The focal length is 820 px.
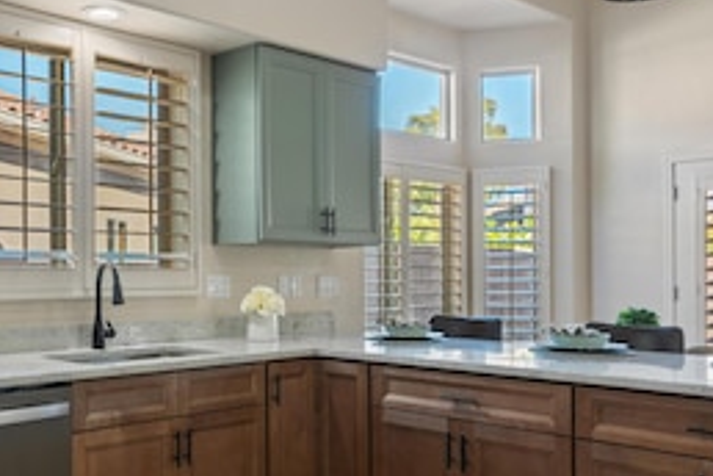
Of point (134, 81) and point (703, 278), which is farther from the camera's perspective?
point (703, 278)

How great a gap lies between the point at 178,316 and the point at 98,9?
1393mm

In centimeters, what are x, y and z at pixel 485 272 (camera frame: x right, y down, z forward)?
(89, 27, 643)

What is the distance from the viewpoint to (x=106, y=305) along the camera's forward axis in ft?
11.1

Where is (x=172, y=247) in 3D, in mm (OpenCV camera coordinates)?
(-862, 45, 3741)

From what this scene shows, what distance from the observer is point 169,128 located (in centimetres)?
374

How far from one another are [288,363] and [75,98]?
55.7 inches

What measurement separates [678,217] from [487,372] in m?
3.87

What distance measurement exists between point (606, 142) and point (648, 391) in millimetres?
4312

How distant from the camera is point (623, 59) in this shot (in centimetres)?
671

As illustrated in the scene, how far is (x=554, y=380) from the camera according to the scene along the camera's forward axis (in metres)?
2.85

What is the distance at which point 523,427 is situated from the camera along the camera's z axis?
2.91 metres

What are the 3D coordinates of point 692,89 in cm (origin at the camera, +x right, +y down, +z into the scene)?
(222, -100, 643)

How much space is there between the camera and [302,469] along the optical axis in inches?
134

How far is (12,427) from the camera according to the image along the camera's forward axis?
231 centimetres

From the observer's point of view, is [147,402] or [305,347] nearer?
[147,402]

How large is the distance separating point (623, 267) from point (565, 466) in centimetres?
399

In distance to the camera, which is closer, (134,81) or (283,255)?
(134,81)

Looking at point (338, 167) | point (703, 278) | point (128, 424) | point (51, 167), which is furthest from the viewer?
point (703, 278)

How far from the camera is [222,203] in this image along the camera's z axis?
12.7 feet

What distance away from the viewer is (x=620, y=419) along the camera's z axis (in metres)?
2.74

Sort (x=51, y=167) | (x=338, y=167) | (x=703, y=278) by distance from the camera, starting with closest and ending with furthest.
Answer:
(x=51, y=167), (x=338, y=167), (x=703, y=278)

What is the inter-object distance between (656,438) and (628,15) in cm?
471
